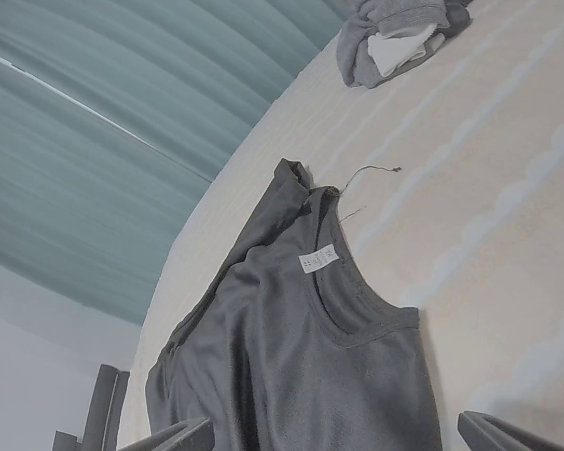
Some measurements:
how far away is point (131,118) from the camera in this shot
Options: 36 cm | 302 cm | 149 cm | 73 cm
149 cm
how far away is point (189,403) from the camera in this shot
Options: 31 cm | 19 cm | 12 cm | 7 cm
31 cm
how far away is point (176,288) from the camera in this shot
Options: 140 cm | 76 cm | 258 cm | 476 cm
76 cm
how far away is point (269,342) from the camera in this shot
Options: 13 cm | 22 cm
22 cm
